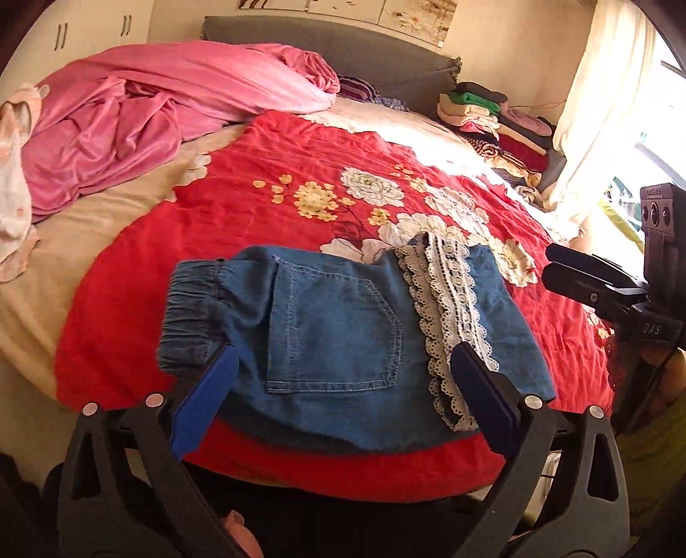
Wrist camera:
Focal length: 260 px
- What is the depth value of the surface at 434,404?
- 18.9 centimeters.
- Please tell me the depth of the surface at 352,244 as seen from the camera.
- 30.9 centimeters.
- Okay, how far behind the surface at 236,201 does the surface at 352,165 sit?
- 18.0 centimeters.
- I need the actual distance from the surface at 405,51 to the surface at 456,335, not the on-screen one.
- 225.7 centimeters.
